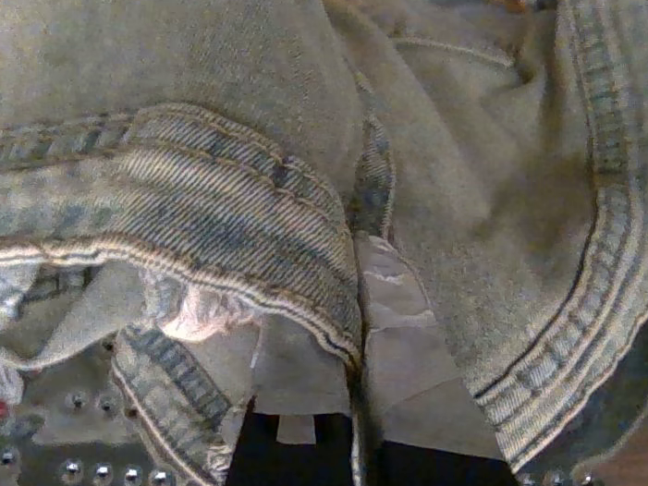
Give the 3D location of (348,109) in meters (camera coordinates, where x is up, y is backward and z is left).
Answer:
(0.036, -0.167, -0.006)

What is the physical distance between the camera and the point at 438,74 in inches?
8.71

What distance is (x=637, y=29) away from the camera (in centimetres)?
20.9

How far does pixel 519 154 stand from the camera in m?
0.211

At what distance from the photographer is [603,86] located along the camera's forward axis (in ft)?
0.687

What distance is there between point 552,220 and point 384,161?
5.9cm

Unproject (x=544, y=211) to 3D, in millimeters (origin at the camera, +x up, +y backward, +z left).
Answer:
(10, -196, -70)

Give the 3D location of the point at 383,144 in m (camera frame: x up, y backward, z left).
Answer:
(0.029, -0.181, -0.017)

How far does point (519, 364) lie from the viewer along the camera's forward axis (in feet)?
0.537

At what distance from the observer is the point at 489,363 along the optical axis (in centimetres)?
16.2

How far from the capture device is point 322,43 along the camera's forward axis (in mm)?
165

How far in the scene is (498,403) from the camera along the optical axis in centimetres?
15.8

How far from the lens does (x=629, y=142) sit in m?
0.201
